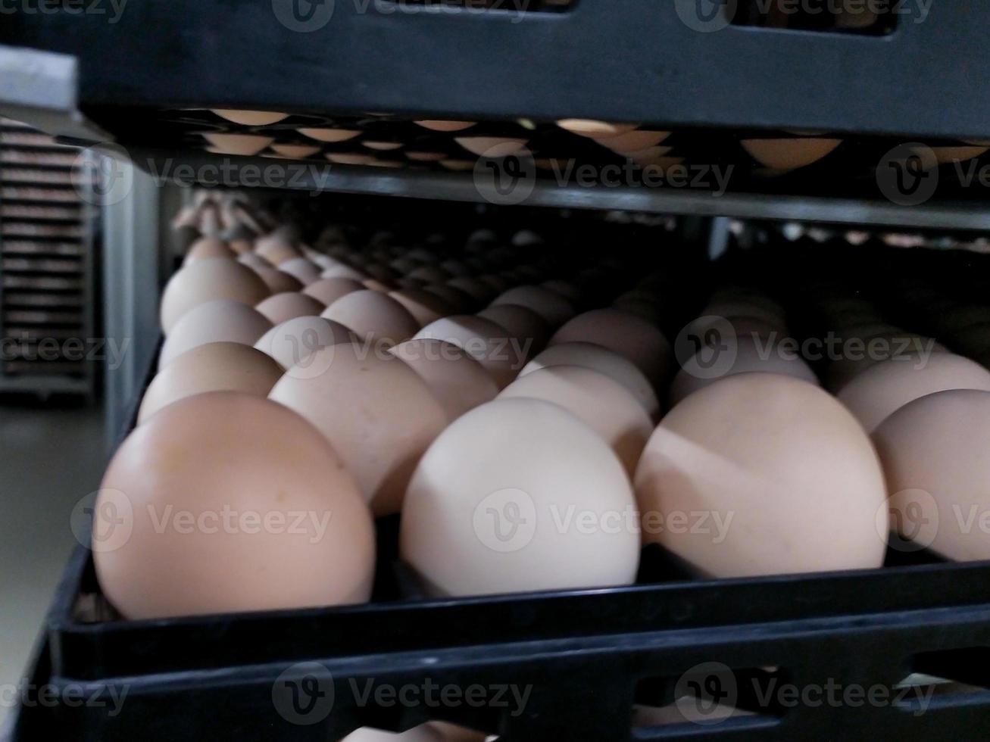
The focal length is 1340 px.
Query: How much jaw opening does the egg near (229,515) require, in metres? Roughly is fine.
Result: About 0.04 metres across.
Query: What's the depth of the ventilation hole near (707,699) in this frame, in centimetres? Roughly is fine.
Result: I'd estimate 23 centimetres.
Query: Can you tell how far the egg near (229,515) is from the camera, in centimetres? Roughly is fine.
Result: Around 21 centimetres.
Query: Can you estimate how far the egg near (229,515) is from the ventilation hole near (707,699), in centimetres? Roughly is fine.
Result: Roughly 9 centimetres.
